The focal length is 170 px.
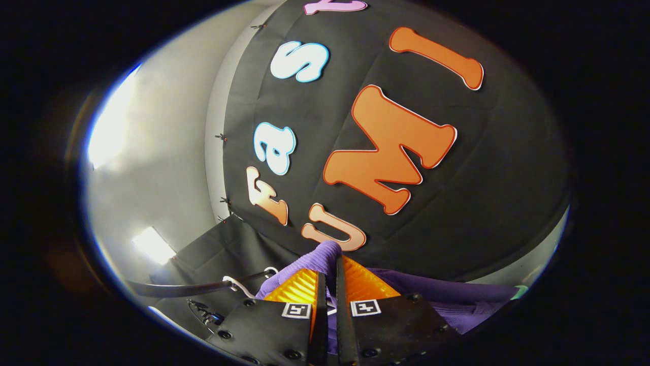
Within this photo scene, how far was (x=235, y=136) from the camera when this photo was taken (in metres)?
0.727

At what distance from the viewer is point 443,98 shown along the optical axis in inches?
11.40

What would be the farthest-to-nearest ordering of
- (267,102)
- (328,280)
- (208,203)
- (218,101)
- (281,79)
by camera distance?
1. (208,203)
2. (218,101)
3. (267,102)
4. (281,79)
5. (328,280)

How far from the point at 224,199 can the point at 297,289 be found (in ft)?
3.871

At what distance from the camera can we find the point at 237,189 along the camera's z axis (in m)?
0.901

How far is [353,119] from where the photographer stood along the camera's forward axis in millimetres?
434

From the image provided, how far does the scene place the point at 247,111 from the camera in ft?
2.032

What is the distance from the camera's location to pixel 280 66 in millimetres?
439

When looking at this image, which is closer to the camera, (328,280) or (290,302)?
(290,302)

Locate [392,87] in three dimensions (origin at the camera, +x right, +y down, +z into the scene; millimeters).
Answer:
(179, -307, 339)

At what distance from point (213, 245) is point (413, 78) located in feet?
4.615

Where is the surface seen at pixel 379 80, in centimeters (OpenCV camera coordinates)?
(14.6, -33.6, 34.0)

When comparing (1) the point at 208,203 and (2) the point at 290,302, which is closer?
(2) the point at 290,302

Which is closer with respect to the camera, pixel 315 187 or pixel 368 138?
pixel 368 138

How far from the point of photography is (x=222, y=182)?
1.009m

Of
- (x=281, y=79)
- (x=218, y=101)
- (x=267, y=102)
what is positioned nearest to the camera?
(x=281, y=79)

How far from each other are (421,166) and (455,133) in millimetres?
163

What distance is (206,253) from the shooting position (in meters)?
0.771

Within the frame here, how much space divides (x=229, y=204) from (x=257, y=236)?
33.1 cm

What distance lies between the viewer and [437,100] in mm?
302

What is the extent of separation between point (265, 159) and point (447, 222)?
0.817 m

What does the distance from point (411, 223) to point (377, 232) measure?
0.144 m

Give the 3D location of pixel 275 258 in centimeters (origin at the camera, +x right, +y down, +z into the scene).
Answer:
(-33.2, 52.9, 91.9)
